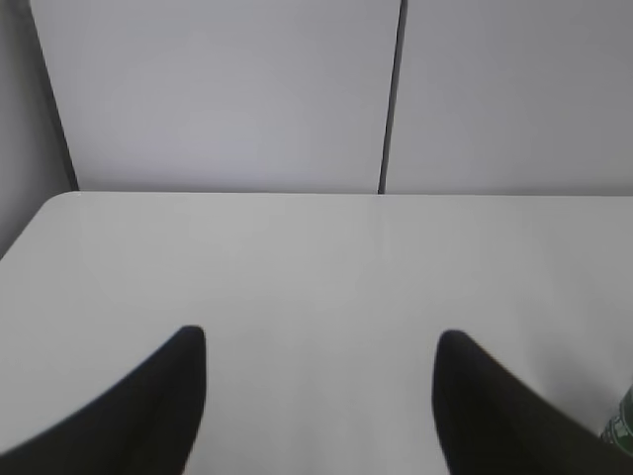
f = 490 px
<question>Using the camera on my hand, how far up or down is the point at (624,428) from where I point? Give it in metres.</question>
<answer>Down 0.137 m.</answer>
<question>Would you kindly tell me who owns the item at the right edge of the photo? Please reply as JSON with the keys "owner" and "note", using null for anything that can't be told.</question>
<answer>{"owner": null, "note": "The photo doesn't show who owns it."}</answer>
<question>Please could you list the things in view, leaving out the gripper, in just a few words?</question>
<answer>White surface, grey panels, partly visible dark green object</answer>
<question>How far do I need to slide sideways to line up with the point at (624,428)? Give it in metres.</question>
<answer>Right 0.172 m.</answer>
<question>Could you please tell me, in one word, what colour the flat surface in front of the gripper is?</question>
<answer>White</answer>
